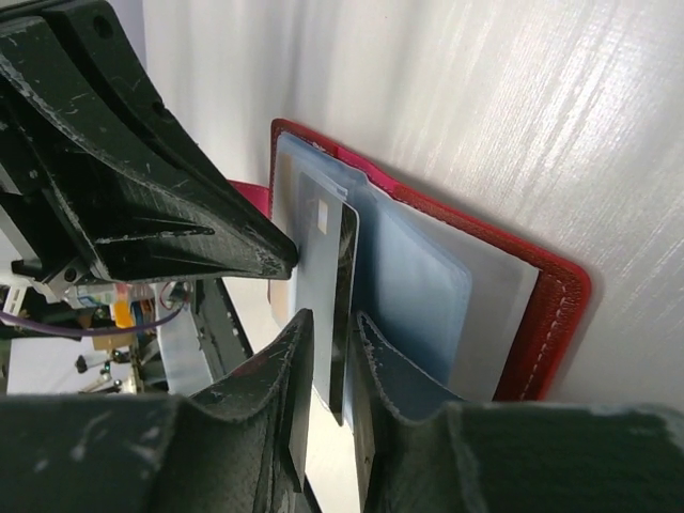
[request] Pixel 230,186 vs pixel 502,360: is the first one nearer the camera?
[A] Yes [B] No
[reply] B
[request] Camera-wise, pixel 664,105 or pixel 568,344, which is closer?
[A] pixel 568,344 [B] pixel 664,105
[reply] B
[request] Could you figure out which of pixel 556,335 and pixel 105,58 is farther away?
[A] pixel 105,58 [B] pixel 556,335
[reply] A
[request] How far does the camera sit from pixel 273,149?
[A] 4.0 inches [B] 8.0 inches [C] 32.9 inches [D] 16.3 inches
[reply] B
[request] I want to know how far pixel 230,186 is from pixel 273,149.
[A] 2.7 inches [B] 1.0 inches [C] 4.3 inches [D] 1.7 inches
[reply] D
